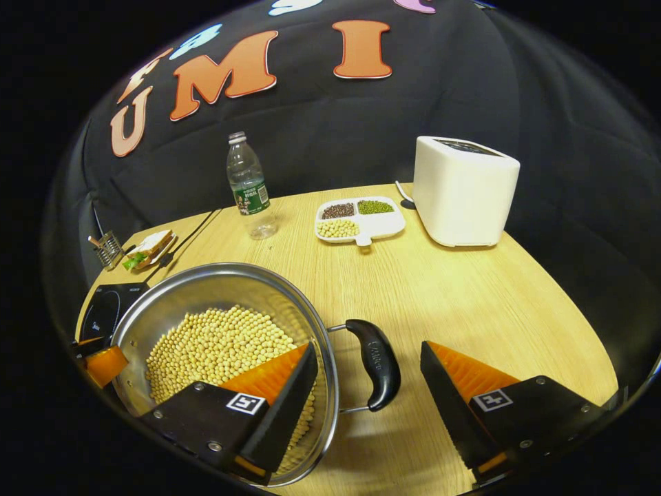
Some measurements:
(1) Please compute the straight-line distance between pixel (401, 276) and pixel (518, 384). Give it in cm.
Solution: I'd say 21.8 centimetres.
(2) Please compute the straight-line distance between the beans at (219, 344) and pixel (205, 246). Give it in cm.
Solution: I'd say 30.0 centimetres.
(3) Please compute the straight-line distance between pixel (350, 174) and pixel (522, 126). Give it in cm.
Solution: I'd say 64.2 centimetres.
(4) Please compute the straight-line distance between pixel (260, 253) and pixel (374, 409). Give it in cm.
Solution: I'd say 32.7 centimetres.
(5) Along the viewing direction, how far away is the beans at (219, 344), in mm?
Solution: Approximately 202 millimetres.
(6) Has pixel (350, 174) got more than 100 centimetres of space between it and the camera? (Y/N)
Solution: N.
